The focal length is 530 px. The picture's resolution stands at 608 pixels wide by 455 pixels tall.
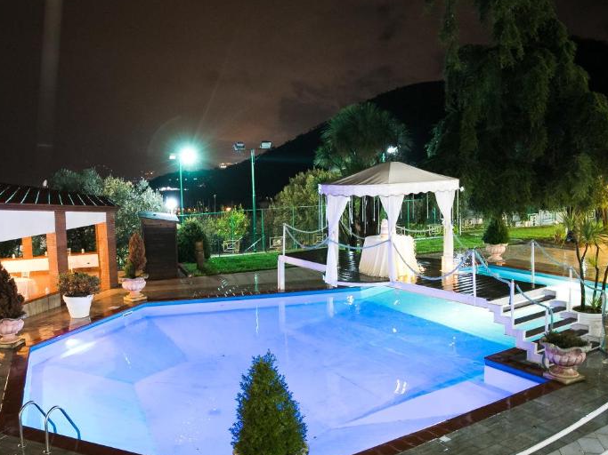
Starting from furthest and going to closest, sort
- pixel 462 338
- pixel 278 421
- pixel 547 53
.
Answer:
1. pixel 547 53
2. pixel 462 338
3. pixel 278 421

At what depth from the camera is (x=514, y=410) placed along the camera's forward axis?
714 centimetres

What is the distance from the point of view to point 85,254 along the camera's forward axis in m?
18.1

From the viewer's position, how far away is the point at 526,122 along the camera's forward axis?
1927cm

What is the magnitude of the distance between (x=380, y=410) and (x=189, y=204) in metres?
71.1

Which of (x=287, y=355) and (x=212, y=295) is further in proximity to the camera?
(x=212, y=295)

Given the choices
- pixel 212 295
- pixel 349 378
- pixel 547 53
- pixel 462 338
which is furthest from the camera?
pixel 547 53

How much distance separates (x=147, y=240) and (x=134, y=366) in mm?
6592

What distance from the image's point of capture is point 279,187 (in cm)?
7121

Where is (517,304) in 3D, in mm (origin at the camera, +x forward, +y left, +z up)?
(10547, -4101, -1484)

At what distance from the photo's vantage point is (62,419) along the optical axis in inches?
314

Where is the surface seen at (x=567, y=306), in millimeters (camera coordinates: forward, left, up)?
(10683, -5098, -1530)

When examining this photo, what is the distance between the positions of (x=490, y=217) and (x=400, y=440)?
13956 mm

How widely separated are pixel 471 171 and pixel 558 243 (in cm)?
534

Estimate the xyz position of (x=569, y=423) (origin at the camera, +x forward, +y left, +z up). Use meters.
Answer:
(6.72, -3.22, -2.39)

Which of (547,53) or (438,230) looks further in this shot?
(438,230)

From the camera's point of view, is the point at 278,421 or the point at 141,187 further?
the point at 141,187

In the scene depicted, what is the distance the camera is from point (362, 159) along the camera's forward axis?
23352mm

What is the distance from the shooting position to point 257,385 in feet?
16.0

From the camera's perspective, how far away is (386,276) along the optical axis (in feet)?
45.3

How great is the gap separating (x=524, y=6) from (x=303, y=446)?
706 inches

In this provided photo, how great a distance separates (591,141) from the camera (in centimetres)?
1879

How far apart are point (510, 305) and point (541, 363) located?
4.80 ft
